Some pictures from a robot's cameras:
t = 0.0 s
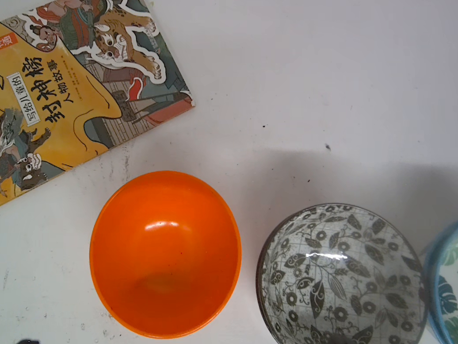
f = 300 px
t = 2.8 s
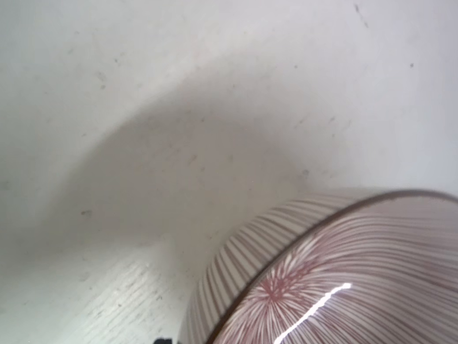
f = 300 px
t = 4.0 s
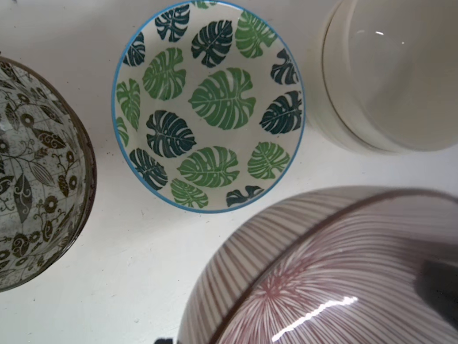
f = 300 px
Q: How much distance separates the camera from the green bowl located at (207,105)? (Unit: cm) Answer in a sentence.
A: Along the camera's viewing axis, the green bowl located at (207,105) is 23.0 centimeters out.
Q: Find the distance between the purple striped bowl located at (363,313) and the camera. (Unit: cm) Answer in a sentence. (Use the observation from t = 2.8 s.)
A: The purple striped bowl located at (363,313) is at a depth of 13.7 centimeters.
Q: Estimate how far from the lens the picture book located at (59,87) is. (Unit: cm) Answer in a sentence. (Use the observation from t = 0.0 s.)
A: Relative to the camera, the picture book located at (59,87) sits at a depth of 29.9 centimeters.
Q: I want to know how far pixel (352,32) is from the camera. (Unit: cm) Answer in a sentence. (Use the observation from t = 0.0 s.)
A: The z-distance from the camera to pixel (352,32) is 37.8 centimeters.
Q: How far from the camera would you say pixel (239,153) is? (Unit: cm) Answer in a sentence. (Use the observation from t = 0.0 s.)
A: Seen from the camera, pixel (239,153) lies at a depth of 32.2 centimeters.
